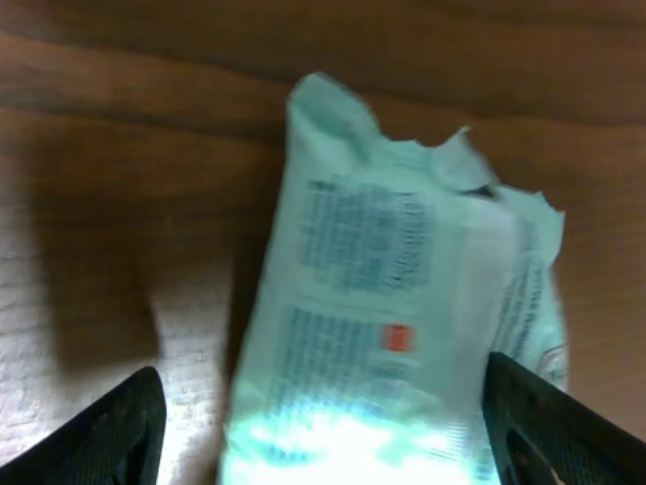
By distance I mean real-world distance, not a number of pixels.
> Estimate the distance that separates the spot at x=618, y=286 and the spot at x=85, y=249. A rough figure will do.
17 cm.
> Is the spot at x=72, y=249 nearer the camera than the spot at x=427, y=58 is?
Yes.
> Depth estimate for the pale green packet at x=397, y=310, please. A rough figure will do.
10 cm.
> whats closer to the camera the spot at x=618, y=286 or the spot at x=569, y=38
The spot at x=569, y=38.
